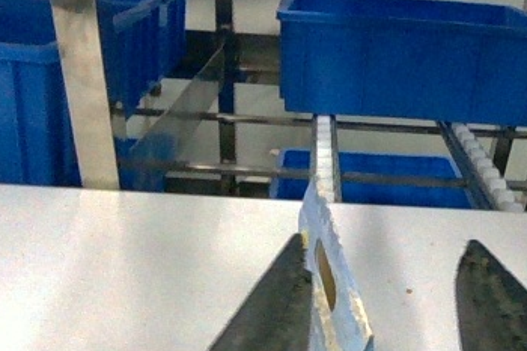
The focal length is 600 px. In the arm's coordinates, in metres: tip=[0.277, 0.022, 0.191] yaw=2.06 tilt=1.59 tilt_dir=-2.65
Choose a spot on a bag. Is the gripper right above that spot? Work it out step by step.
Bag: at (335, 305)
Where the gripper would land: below the image
Gap right in the image ~ -0.002 m
Gap up in the image ~ 0.148 m
Image right, in the arm's axes = (cos(yaw), sin(yaw)) = (cos(2.06), sin(2.06)) = (-0.470, 0.883)
Image up, in the arm's axes = (-sin(yaw), cos(yaw)) = (-0.883, -0.470)
Move = gap right * image right + gap up * image up = -0.002 * (-0.470, 0.883) + 0.148 * (-0.883, -0.470) = (-0.130, -0.071) m
New position = tip + move = (0.277, 0.022) + (-0.130, -0.071) = (0.147, -0.049) m
Length of the move = sqrt((-0.130)**2 + (-0.071)**2) = 0.148 m
Lined up (within 0.02 m)? 0.148 >= 0.02, so no
